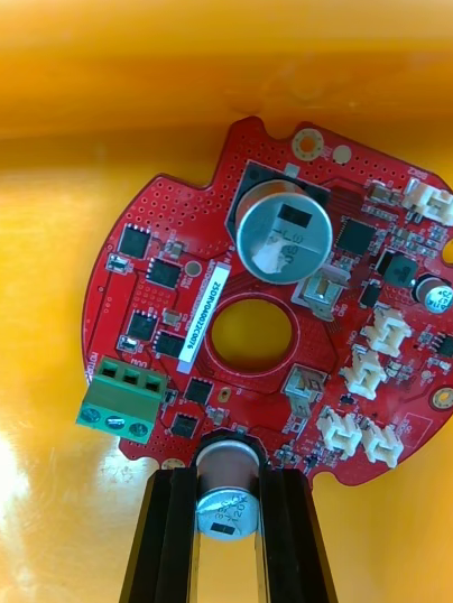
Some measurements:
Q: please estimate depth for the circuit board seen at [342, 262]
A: ~10.6 centimetres
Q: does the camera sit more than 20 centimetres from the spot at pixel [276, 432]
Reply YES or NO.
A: NO
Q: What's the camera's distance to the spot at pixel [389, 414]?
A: ~12.3 centimetres
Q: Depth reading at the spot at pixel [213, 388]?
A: ~11.6 centimetres
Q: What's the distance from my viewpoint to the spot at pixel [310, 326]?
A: ~11.2 centimetres
